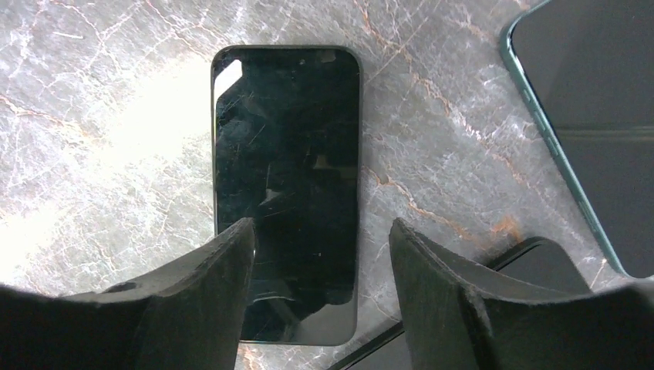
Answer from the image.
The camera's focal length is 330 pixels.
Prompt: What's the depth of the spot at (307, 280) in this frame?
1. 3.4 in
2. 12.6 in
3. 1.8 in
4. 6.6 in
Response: 4.

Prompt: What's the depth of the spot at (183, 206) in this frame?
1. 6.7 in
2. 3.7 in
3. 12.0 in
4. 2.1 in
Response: 1.

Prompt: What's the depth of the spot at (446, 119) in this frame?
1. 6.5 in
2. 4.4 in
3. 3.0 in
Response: 1.

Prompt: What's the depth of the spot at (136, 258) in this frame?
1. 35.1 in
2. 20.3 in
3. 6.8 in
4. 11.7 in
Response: 3.

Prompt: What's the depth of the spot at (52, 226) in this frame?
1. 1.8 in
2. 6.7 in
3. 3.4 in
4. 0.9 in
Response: 2.

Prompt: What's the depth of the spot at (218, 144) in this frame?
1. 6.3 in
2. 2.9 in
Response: 1.

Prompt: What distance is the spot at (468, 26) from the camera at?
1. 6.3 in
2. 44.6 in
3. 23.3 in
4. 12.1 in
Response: 1.

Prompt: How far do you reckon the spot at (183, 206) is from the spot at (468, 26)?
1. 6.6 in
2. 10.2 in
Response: 1.

